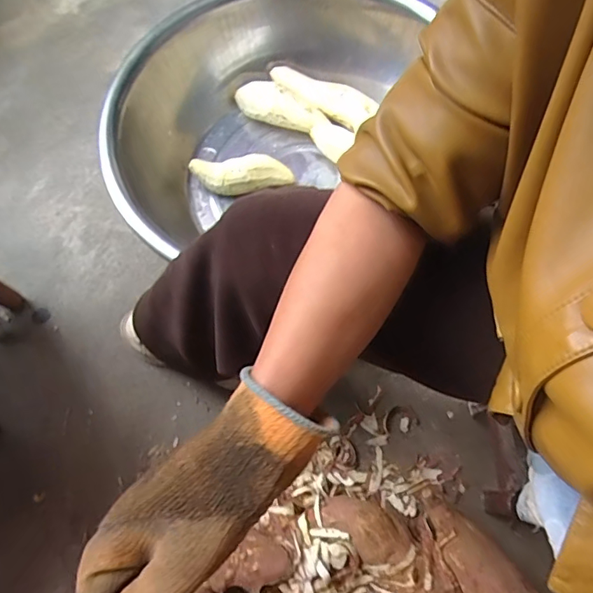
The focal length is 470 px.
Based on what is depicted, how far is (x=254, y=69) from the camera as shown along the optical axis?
97.7 cm

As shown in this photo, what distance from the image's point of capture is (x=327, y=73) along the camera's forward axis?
100.5cm

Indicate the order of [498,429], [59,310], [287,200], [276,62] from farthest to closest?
1. [276,62]
2. [59,310]
3. [498,429]
4. [287,200]

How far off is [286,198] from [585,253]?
239 mm

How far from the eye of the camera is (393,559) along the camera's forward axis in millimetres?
643

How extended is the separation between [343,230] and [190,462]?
6.93 inches

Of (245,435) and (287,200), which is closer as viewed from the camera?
(245,435)

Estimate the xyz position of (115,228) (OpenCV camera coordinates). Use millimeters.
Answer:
(-368, -139, 952)

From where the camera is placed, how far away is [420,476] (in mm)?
745

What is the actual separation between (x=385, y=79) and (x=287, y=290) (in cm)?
89.1

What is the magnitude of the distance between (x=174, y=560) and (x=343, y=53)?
40.45 inches

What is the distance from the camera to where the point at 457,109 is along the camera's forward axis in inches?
10.42

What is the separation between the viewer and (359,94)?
102.8cm

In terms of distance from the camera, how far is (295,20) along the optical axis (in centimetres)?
98.4

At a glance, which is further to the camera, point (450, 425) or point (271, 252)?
point (450, 425)

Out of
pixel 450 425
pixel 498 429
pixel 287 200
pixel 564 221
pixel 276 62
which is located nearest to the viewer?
pixel 564 221

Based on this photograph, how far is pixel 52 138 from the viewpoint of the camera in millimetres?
1040

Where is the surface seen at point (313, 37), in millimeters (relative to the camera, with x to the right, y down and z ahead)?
(37, -563, 1017)

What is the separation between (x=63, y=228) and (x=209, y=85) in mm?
434

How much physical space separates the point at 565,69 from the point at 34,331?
906 millimetres

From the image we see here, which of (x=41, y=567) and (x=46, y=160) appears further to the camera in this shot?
(x=46, y=160)

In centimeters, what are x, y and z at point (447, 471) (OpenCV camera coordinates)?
(24.2, 28.0, 74.9)

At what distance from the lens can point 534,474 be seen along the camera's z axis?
0.51 meters
